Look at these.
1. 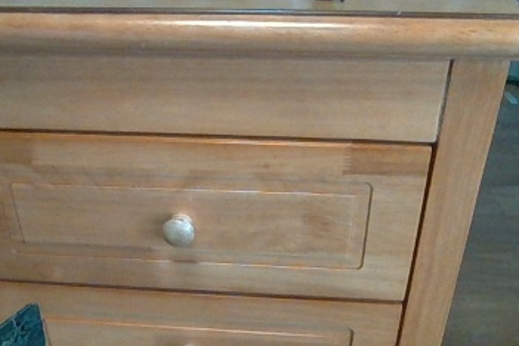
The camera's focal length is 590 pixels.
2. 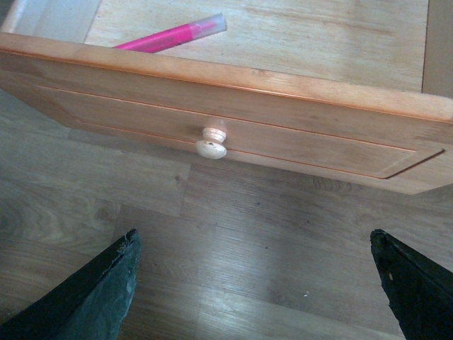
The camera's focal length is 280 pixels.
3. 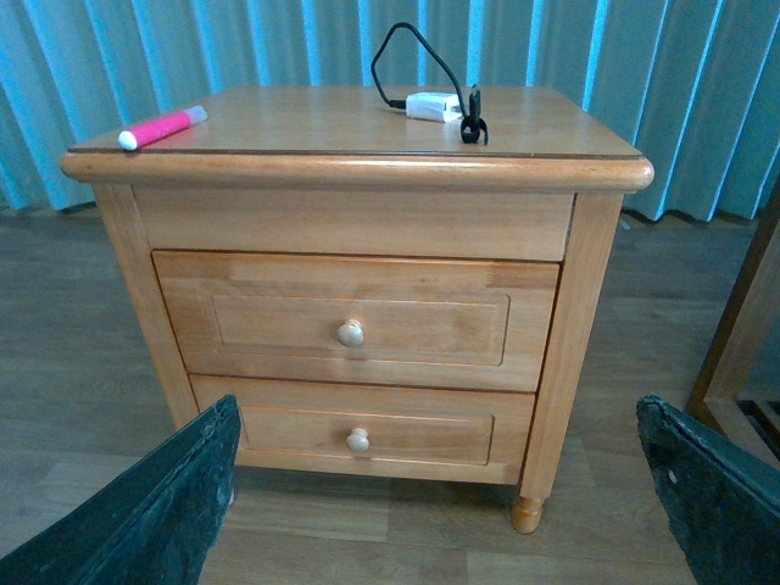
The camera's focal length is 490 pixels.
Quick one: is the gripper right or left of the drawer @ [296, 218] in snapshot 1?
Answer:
Left.
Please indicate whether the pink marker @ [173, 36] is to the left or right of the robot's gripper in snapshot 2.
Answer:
Left.
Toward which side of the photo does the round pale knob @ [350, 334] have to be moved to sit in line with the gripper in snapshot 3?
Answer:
Right.
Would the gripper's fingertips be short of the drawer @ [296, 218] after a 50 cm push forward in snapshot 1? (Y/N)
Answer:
N.
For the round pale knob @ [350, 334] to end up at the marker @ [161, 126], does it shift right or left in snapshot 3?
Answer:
Left.
